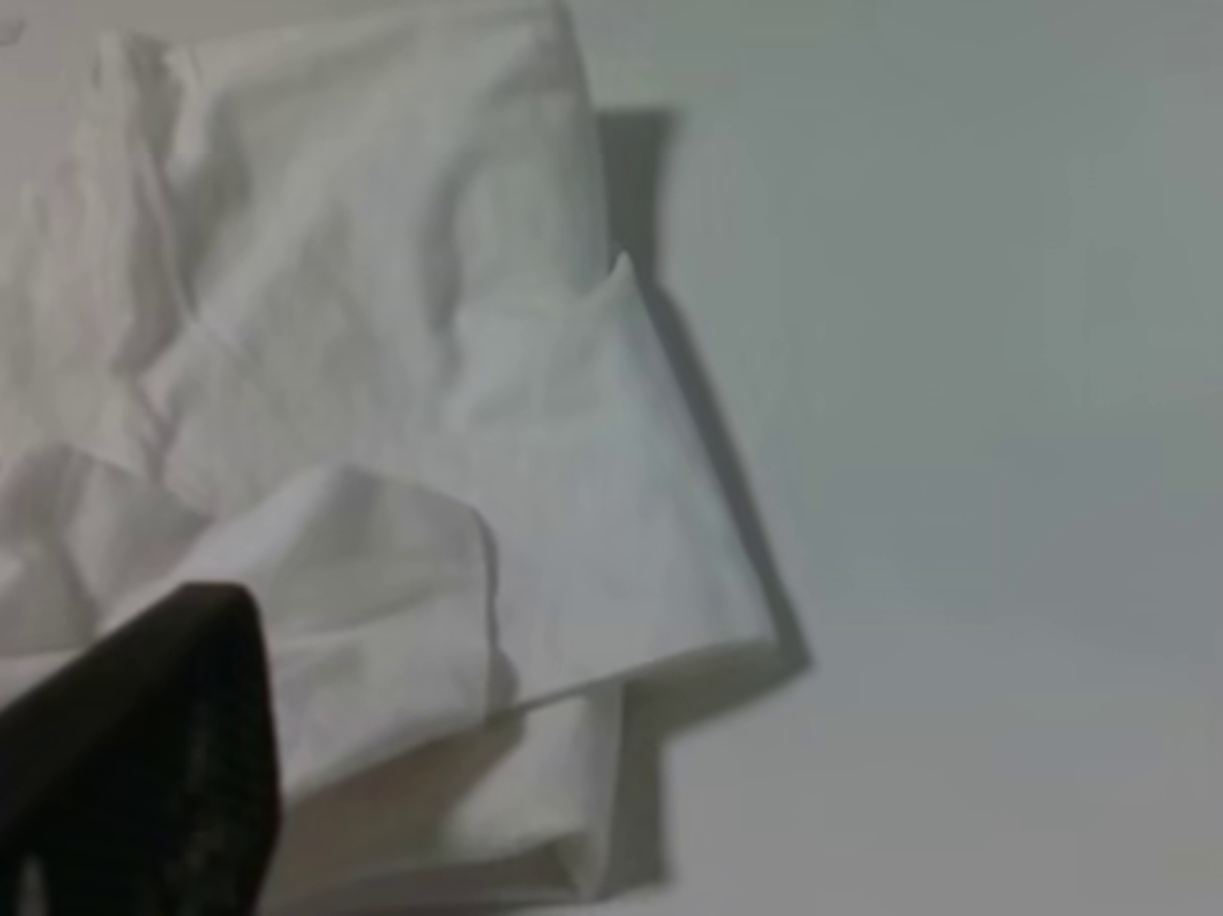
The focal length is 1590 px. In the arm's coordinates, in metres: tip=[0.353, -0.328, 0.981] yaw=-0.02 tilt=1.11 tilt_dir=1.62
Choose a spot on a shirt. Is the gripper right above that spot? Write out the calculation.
Shirt: at (371, 390)
Going straight down, the gripper lands: below the image
Gap right in the image ~ -0.162 m
Gap up in the image ~ 0.220 m
Image right, in the arm's axes = (cos(yaw), sin(yaw)) = (cos(-0.02), sin(-0.02)) = (1.000, -0.020)
Image up, in the arm's axes = (-sin(yaw), cos(yaw)) = (0.020, 1.000)
Move = gap right * image right + gap up * image up = -0.162 * (1.000, -0.020) + 0.220 * (0.020, 1.000) = (-0.158, 0.223) m
Target = tip + move = (0.353, -0.328) + (-0.158, 0.223) = (0.195, -0.105) m
Length of the move = sqrt((-0.158)**2 + 0.223**2) = 0.273 m
Lined up (within 0.02 m)? 0.273 >= 0.02, so no
